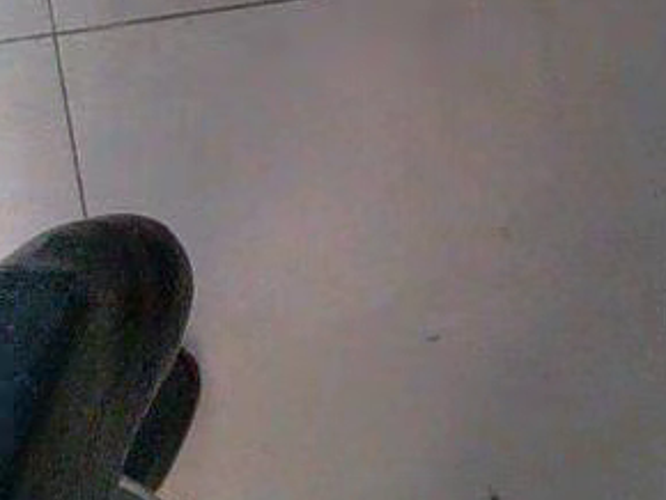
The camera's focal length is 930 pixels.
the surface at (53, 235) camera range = 9 centimeters
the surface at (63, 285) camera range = 7 centimeters
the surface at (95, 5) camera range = 61 centimeters
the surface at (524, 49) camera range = 65 centimeters
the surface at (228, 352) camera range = 64 centimeters
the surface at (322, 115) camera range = 63 centimeters
